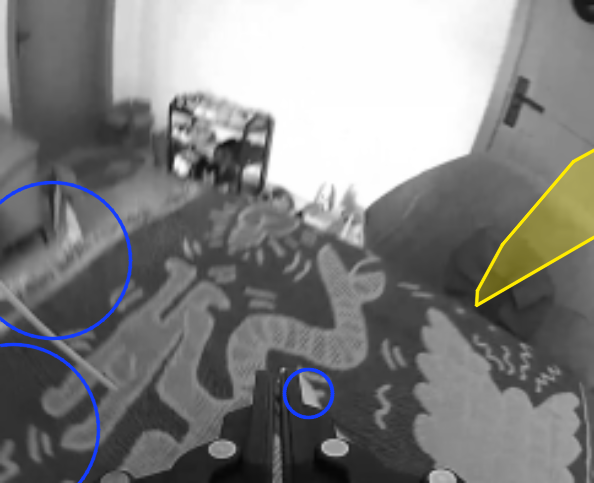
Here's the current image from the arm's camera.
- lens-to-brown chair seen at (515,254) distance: 52.3 cm
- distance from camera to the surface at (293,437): 8.0 cm
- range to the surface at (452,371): 32.2 cm
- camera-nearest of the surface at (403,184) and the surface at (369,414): The surface at (369,414)
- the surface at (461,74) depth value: 124.0 cm
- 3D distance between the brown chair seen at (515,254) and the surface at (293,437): 58.8 cm
